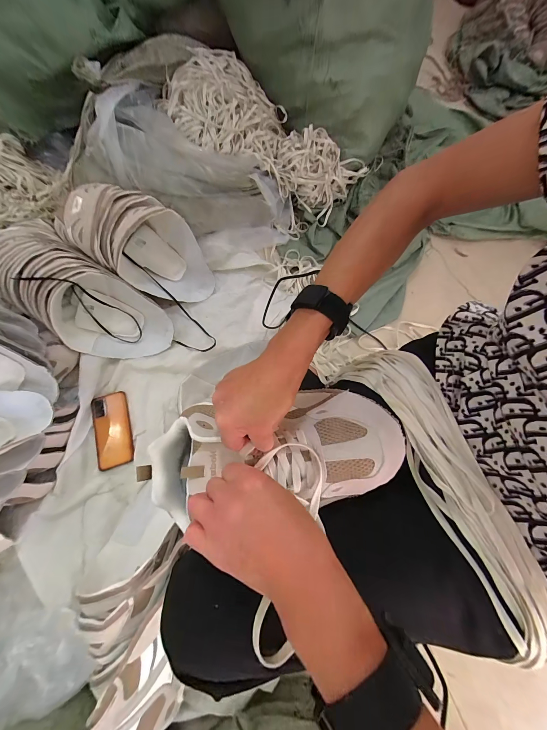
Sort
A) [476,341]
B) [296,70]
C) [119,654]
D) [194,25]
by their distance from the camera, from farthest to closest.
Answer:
[194,25]
[296,70]
[119,654]
[476,341]

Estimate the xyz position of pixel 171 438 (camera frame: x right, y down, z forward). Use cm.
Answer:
(-11.9, 8.2, 32.9)

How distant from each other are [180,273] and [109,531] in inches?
23.40

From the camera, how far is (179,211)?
2.081 ft

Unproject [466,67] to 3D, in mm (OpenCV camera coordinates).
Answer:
(774, -1208, 1036)

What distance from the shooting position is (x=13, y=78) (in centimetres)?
61.2

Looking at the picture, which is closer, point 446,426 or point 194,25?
point 446,426

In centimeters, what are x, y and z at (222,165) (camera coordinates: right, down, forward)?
(-12.1, -47.5, 61.3)

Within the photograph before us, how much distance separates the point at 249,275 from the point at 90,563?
2.386ft

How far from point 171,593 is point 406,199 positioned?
42.3cm

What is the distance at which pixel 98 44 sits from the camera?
2.057 feet

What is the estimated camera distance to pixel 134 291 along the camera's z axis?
24.52 inches

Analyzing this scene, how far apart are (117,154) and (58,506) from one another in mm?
784

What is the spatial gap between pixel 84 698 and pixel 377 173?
1.40m

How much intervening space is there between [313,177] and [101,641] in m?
1.03

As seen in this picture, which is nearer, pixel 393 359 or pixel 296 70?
pixel 393 359

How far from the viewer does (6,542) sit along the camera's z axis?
0.52 metres

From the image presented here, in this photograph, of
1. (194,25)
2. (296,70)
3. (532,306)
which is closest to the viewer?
(532,306)

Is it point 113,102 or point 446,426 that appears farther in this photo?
point 113,102

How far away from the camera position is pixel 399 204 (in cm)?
23.3

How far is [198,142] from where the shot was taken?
649 mm

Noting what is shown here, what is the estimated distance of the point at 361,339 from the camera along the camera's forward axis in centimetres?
74.2

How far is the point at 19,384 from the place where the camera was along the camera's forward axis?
21.74 inches
